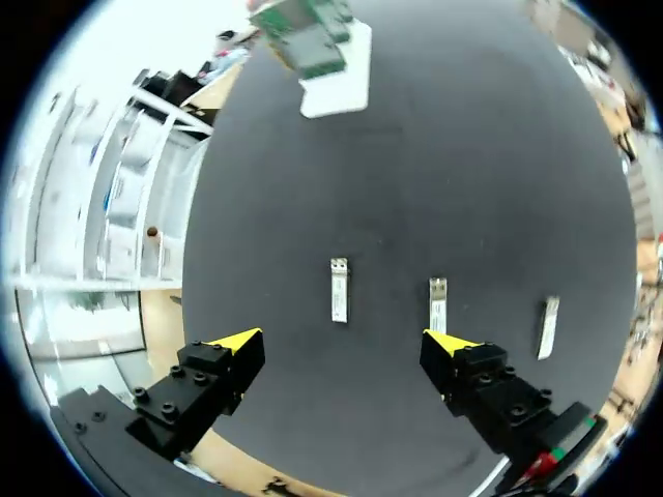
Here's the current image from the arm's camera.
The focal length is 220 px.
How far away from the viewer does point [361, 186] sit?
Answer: approximately 198 millimeters
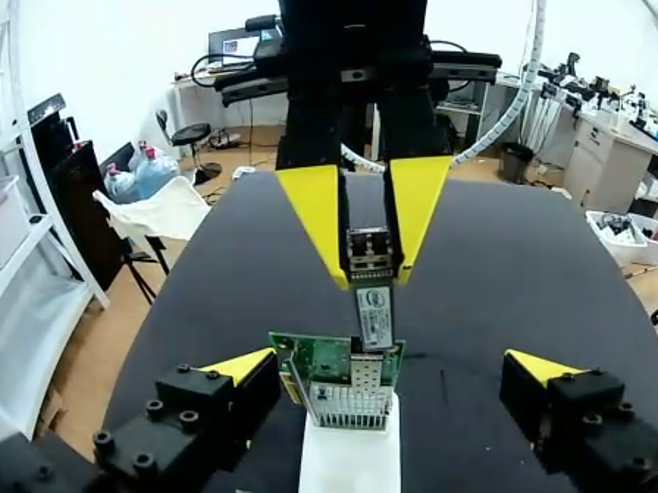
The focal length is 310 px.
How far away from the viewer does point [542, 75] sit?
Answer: approximately 1596 millimeters
